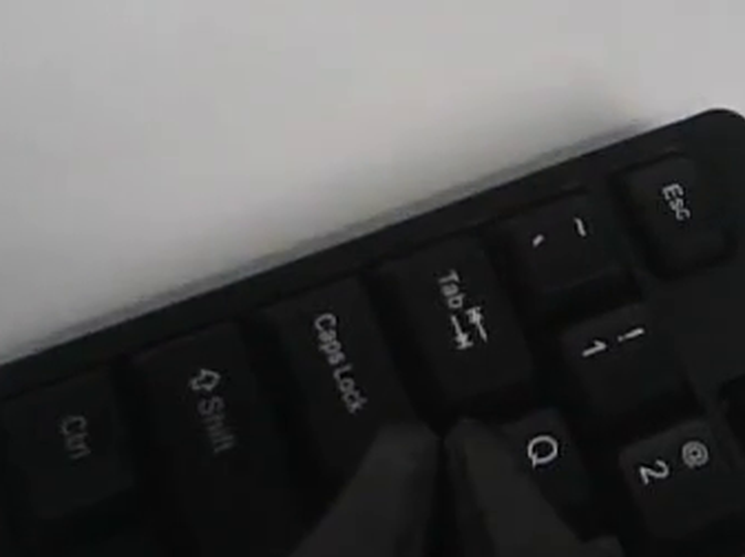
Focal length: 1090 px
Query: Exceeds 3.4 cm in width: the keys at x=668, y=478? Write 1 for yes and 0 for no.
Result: 0
